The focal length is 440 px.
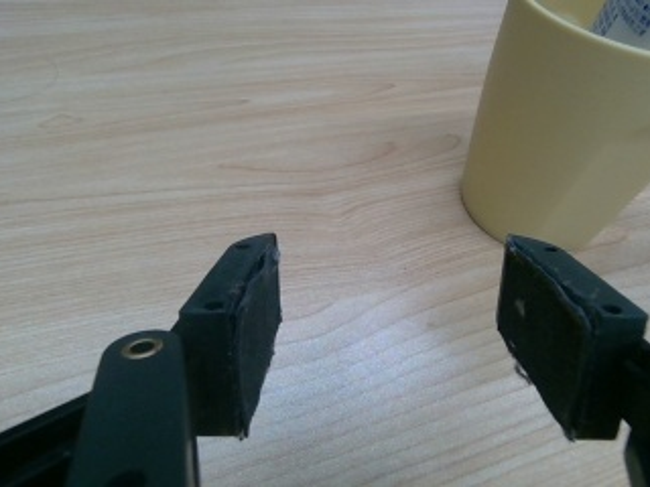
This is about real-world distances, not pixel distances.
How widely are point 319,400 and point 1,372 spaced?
112 millimetres

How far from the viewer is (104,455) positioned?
0.050 meters

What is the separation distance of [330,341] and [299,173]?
0.320 feet

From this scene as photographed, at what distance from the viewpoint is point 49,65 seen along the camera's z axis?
28.3cm

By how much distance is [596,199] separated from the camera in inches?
6.86

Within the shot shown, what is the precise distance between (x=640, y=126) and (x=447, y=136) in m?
0.126

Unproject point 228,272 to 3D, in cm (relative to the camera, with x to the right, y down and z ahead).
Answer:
(-1.8, 0.6, 8.4)

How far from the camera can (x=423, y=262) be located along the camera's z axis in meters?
0.198

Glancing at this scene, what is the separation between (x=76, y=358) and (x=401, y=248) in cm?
13.7

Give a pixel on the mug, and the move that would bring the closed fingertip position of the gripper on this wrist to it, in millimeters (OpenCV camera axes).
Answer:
(596,122), offset (77, -49, 31)

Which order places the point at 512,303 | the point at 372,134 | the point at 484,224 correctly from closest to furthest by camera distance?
the point at 512,303
the point at 484,224
the point at 372,134

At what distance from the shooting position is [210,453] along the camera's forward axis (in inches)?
5.70

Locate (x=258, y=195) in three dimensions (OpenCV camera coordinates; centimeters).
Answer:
(-3.2, -2.4, 22.0)

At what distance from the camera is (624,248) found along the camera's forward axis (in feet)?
0.690

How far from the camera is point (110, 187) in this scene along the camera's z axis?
0.715ft

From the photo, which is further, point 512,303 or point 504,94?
point 504,94

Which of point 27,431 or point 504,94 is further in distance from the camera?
point 504,94

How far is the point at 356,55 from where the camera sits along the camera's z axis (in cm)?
31.7
